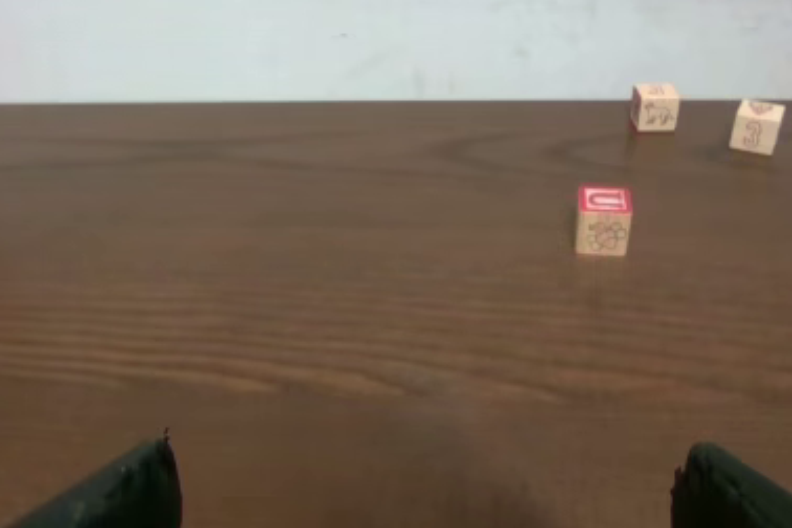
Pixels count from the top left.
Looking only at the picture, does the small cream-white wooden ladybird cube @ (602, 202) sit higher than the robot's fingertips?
yes
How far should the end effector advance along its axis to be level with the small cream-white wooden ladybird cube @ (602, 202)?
11.6 in
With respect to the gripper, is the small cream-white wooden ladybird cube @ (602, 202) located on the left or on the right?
right
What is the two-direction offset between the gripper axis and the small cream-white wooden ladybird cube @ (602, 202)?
right: 4.0 in, down: 3.3 in
